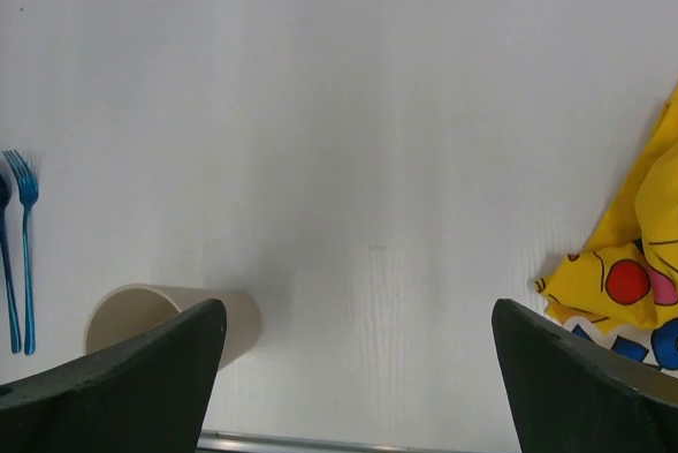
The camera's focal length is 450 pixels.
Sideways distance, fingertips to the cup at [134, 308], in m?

0.175 meters left.

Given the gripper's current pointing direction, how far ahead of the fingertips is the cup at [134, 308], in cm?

I'd say 10.1 centimeters.

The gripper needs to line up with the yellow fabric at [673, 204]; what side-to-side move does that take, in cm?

Looks like 20.4 centimeters right.

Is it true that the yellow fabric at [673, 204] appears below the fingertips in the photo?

No.

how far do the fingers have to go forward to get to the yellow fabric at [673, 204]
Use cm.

It's 12.5 centimeters.

